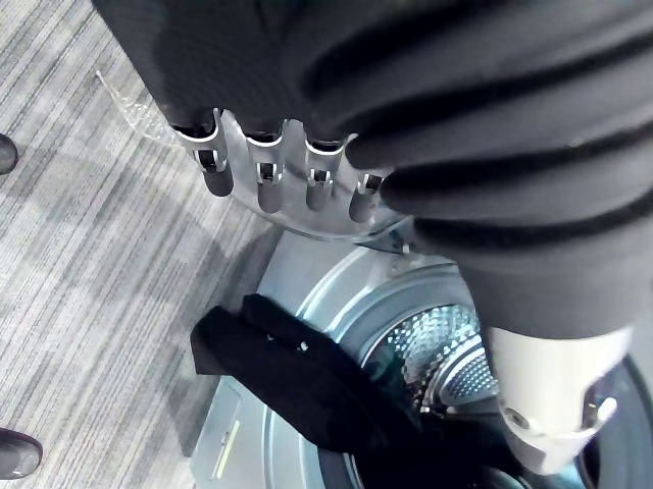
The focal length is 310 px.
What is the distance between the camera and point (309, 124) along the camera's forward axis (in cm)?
7.4

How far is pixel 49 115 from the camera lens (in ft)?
1.56

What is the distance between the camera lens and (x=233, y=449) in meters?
0.46

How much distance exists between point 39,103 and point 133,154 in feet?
0.45

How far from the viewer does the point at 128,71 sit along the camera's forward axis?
537 millimetres

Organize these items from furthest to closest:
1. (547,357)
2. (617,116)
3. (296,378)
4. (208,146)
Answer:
(296,378) > (208,146) > (547,357) > (617,116)

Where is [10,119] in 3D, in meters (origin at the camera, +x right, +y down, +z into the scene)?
(-0.476, -0.199, 0.447)

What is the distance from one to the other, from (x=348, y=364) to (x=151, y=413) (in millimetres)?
419

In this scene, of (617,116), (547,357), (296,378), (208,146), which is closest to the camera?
(617,116)

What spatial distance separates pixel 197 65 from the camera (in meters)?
0.06

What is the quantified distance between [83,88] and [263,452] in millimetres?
625

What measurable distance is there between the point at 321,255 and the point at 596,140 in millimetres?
447

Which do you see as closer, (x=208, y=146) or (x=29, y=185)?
(x=208, y=146)

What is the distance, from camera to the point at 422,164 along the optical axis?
2.57 inches

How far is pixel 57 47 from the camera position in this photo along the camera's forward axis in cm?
47.6

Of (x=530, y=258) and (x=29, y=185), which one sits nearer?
(x=530, y=258)

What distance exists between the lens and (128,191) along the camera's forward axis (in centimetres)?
54.4

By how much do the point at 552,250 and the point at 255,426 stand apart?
484 mm

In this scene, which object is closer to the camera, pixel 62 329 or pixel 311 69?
pixel 311 69

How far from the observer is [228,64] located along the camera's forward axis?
0.207ft

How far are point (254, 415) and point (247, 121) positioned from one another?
1.550 ft

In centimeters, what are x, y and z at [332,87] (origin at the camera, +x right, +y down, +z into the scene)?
(0.0, -3.3, 6.1)

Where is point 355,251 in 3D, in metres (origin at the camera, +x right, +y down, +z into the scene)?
(0.030, -0.005, 0.441)
